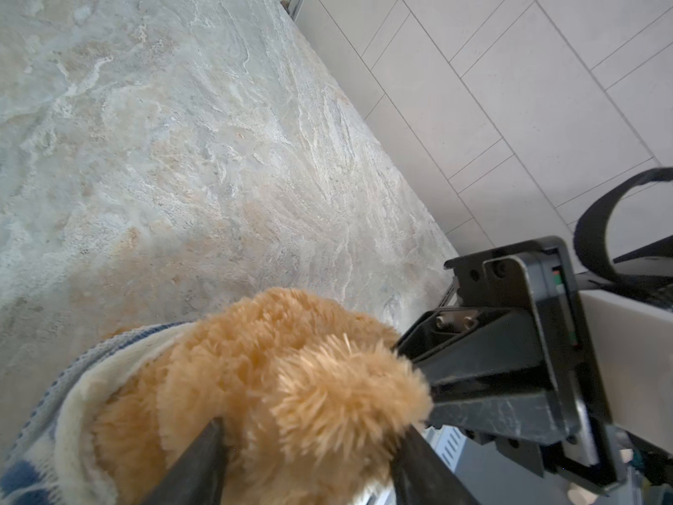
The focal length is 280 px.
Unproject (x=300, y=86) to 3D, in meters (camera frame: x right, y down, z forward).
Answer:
(-0.076, -0.310, 0.581)

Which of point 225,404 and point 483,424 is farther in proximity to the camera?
point 483,424

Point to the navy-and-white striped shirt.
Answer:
(60, 415)

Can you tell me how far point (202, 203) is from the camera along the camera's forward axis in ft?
1.124

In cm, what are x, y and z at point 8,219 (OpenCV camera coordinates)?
(-29.2, -2.9, 22.2)

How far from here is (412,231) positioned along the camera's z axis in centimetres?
59.4

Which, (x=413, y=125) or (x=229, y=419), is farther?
(x=413, y=125)

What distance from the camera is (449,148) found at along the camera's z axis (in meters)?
0.661

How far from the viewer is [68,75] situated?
0.310 m

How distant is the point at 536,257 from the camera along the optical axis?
0.420ft

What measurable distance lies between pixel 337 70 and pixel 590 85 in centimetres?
49.1

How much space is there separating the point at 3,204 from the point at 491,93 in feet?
2.401

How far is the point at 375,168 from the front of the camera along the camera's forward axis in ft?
2.015

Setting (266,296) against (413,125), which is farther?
(413,125)

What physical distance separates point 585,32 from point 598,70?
57mm

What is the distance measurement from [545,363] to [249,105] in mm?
497

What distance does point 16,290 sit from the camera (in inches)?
8.12

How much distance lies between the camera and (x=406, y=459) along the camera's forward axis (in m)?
0.075
